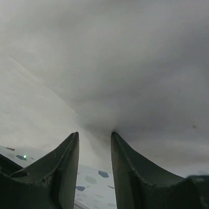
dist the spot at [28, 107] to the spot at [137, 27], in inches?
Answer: Best guess: 4.5 inches.
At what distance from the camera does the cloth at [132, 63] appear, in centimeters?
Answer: Somewhere near 10.9 centimeters.
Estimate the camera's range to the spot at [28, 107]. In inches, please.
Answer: Its depth is about 6.6 inches.
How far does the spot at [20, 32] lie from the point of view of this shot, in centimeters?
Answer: Its depth is about 11.6 centimeters.
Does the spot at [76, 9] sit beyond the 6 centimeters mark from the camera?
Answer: Yes
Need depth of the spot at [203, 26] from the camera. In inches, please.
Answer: 3.4 inches, roughly.
